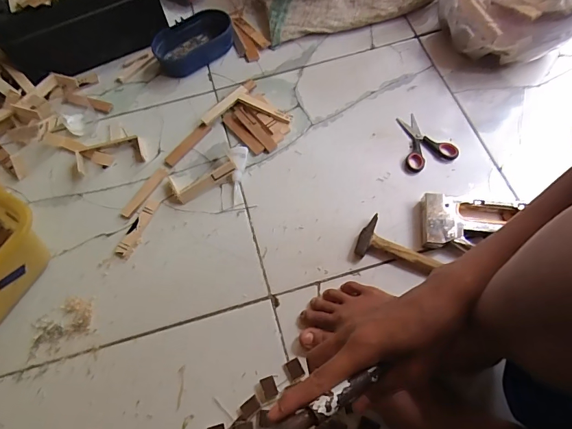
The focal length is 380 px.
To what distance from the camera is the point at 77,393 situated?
502mm

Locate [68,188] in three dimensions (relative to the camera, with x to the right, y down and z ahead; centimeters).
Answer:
(-35.7, -4.2, 63.0)

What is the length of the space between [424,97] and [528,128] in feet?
0.614

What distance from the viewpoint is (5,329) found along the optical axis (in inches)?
21.16

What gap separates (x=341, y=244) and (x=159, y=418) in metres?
0.333

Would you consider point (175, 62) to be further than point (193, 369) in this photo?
Yes

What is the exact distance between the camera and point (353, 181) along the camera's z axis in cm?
61.6

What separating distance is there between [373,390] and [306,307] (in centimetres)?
22.4

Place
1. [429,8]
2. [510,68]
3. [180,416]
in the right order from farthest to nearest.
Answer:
[429,8] → [510,68] → [180,416]

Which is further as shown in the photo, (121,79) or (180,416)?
(121,79)

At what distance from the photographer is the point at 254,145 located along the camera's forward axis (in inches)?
25.54

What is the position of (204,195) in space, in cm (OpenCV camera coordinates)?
(-13.1, -3.0, 62.1)

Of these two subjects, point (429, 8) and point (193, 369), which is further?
point (429, 8)

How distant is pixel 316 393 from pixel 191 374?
269mm

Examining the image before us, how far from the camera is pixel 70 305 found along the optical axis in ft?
1.802

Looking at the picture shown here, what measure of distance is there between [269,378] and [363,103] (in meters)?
0.477

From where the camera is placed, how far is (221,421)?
480 mm

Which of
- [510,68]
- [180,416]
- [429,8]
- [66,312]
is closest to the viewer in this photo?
[180,416]

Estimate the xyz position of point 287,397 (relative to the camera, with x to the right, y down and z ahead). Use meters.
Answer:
(0.001, 0.139, 0.292)

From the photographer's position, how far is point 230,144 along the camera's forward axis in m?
0.661

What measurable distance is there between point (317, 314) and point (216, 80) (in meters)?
0.465

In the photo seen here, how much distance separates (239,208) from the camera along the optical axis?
60.7 centimetres

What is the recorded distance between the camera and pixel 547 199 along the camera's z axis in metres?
0.363
